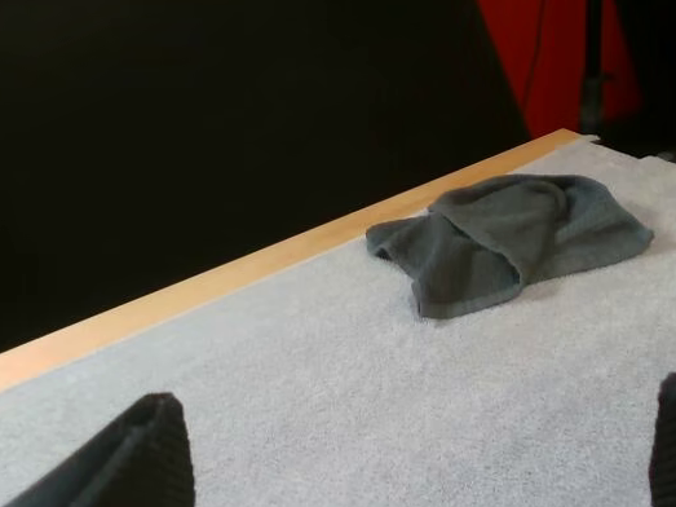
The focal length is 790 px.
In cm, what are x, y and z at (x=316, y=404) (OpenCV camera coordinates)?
(-1.6, 11.0, 57.6)

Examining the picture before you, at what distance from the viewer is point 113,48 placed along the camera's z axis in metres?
1.151

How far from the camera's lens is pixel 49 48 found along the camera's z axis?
110.8 cm

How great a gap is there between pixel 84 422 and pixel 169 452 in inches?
21.43

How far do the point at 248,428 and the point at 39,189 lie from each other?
72.7 cm

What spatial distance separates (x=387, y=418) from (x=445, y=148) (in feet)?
3.465

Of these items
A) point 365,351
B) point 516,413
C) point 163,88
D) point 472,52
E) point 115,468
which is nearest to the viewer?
point 115,468

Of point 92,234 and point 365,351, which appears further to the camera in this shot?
point 92,234

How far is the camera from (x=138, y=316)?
2.365ft

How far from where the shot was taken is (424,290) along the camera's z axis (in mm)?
638

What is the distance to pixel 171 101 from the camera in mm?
1219

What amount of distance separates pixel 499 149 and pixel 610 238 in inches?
38.43

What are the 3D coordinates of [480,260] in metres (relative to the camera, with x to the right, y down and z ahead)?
(0.121, 0.006, 0.666)

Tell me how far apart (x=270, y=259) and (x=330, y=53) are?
672 mm

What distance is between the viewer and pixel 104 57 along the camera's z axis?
3.768 ft

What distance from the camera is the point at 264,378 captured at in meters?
0.611

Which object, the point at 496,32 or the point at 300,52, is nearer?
the point at 300,52

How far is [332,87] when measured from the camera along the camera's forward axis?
4.470ft

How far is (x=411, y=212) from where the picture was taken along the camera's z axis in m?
0.810

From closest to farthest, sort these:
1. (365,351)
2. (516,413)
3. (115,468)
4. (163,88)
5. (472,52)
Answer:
(115,468) < (516,413) < (365,351) < (163,88) < (472,52)

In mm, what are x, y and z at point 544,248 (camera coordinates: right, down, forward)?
(180, -4, 679)

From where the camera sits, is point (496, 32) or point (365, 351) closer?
point (365, 351)

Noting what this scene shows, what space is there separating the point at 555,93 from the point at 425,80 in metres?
0.361
